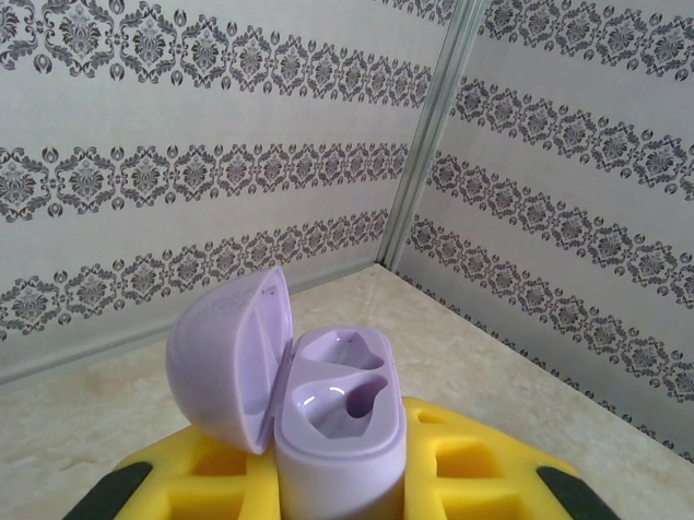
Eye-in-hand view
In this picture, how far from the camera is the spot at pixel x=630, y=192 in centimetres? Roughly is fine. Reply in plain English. The spot at pixel x=630, y=192 sits about 62 cm away.
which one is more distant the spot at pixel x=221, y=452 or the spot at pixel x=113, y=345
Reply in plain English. That would be the spot at pixel x=113, y=345.
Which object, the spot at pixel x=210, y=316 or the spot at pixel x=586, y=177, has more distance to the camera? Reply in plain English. The more distant is the spot at pixel x=586, y=177.
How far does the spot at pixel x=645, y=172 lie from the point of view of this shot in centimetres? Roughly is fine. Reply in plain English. The depth is 61 cm.
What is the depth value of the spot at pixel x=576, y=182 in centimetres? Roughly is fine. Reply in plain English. 67 cm or so.
